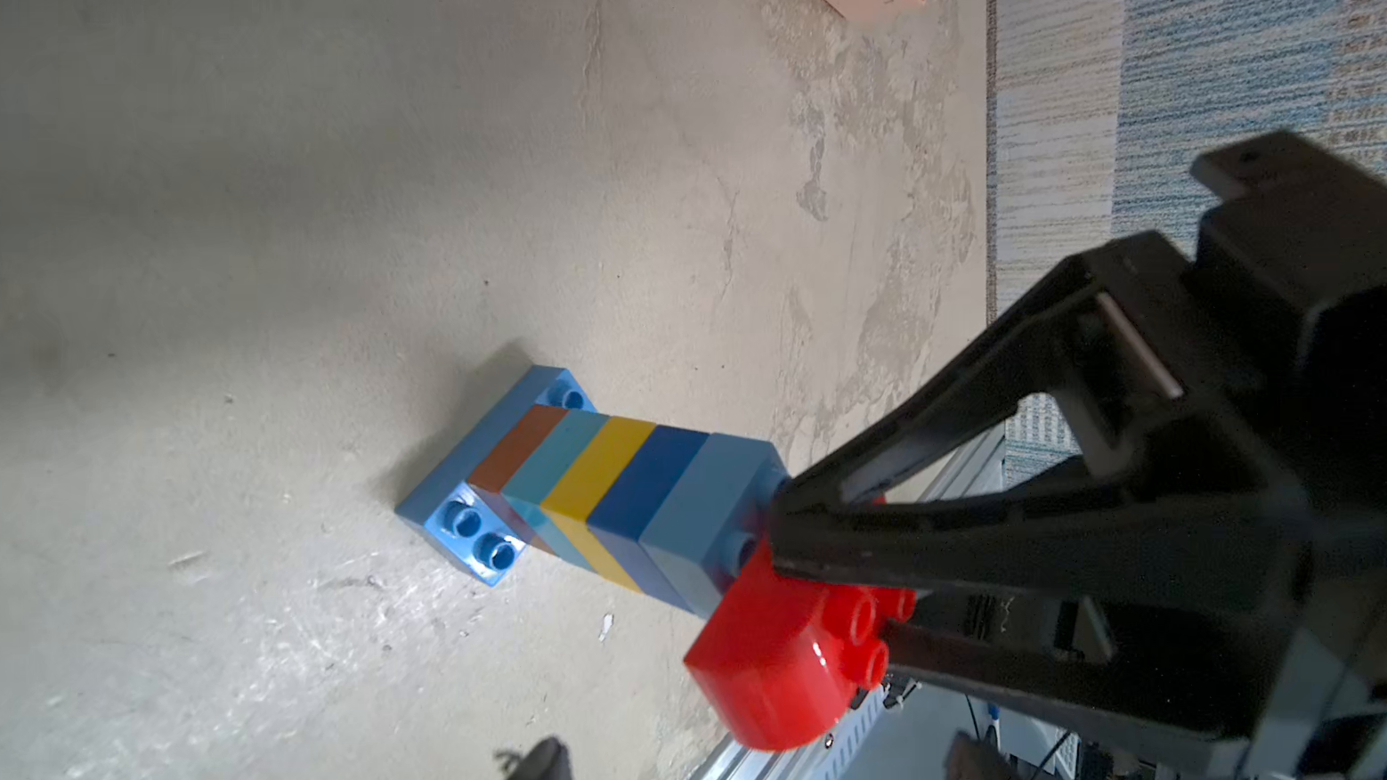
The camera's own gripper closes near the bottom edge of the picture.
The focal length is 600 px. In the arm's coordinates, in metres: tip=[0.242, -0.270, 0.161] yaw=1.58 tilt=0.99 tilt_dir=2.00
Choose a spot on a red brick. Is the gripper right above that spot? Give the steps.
Red brick: pixel (777, 662)
Going straight down, the gripper lands at: (381, 577)
Gap right in the picture ≈ 0.012 m
Gap up in the picture ≈ 0.010 m (as if seen from straight overhead; perspective puts the point's pixel below the landing spot)
Picture right, in the arm's axes = (cos(yaw), sin(yaw)) = (cos(1.58), sin(1.58)) = (-0.009, 1.000)
Picture up, in the arm's axes = (-sin(yaw), cos(yaw)) = (-1.000, -0.009)
Move = gap right * picture right + gap up * picture up = 0.012 * (-0.009, 1.000) + 0.010 * (-1.000, -0.009) = (-0.010, 0.012) m
Target = tip + move = (0.242, -0.270) + (-0.010, 0.012) = (0.232, -0.258) m
Length of the move = sqrt((-0.010)^2 + 0.012^2) = 0.016 m
Lined up (within 0.02 m)? 0.016 < 0.02, so yes
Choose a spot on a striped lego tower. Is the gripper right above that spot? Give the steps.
Striped lego tower: pixel (612, 496)
Going straight down, the gripper lands at: (381, 577)
Gap right in the picture ≈ 0.025 m
Gap up in the picture ≈ 0.028 m
Picture right, in the arm's axes = (cos(yaw), sin(yaw)) = (cos(1.58), sin(1.58)) = (-0.009, 1.000)
Picture up, in the arm's axes = (-sin(yaw), cos(yaw)) = (-1.000, -0.009)
Move = gap right * picture right + gap up * picture up = 0.025 * (-0.009, 1.000) + 0.028 * (-1.000, -0.009) = (-0.028, 0.025) m
Target = tip + move = (0.242, -0.270) + (-0.028, 0.025) = (0.214, -0.245) m
Length of the move = sqrt((-0.028)^2 + 0.025^2) = 0.038 m
Lined up (within 0.02 m)? 0.038 >= 0.02, so no
